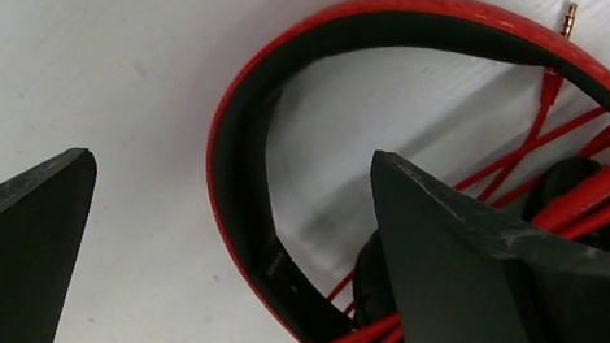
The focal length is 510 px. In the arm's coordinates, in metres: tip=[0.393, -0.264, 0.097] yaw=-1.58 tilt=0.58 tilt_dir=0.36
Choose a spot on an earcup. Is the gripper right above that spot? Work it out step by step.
Earcup: at (375, 300)
Spot straight below the gripper: (263, 108)
Error right in the image: about 0.048 m
Error up in the image: about -0.068 m
Image right, in the arm's axes = (cos(yaw), sin(yaw)) = (cos(-1.58), sin(-1.58)) = (-0.009, -1.000)
Image up, in the arm's axes = (-sin(yaw), cos(yaw)) = (1.000, -0.009)
Move = error right * image right + error up * image up = 0.048 * (-0.009, -1.000) + (-0.068) * (1.000, -0.009) = (-0.068, -0.047) m
Goal = tip + move = (0.393, -0.264) + (-0.068, -0.047) = (0.325, -0.311) m
Length of the move = sqrt((-0.068)^2 + (-0.047)^2) = 0.083 m
Lined up (within 0.02 m)? 0.083 >= 0.02, so no
